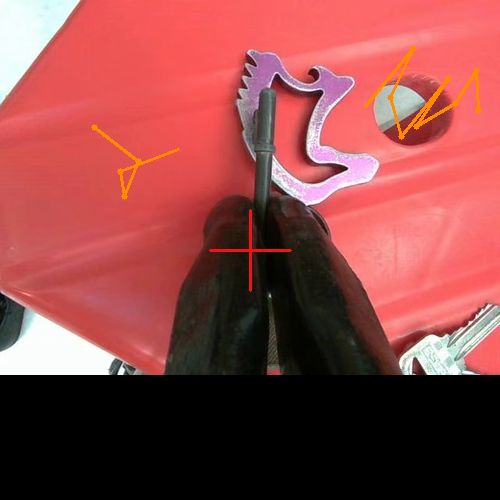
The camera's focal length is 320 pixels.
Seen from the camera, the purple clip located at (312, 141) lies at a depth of 107 millimetres.
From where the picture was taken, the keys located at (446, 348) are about 108 millimetres away.
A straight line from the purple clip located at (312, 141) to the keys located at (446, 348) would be 86 millimetres long.
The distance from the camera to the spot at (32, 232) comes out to 100 millimetres.
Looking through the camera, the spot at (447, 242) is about 111 millimetres away.
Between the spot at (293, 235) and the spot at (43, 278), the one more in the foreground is the spot at (293, 235).
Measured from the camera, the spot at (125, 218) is 104 millimetres away.
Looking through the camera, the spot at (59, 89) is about 106 millimetres away.
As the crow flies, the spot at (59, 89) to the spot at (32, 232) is 48 millimetres.
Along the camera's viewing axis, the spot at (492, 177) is 114 millimetres out.
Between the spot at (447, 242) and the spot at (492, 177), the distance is 30 millimetres.
